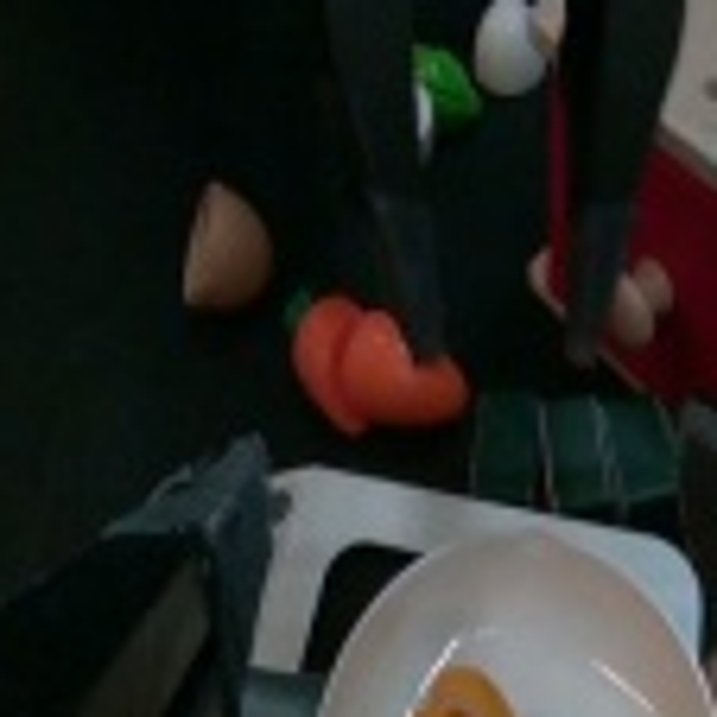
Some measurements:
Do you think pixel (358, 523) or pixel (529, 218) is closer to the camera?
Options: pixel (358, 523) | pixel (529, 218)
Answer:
pixel (358, 523)
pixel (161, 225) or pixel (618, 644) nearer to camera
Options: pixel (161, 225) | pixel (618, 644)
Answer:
pixel (618, 644)
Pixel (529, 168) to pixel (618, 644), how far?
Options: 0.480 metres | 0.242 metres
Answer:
0.242 metres
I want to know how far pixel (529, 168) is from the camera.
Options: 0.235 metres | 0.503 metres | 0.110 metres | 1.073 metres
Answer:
0.503 metres
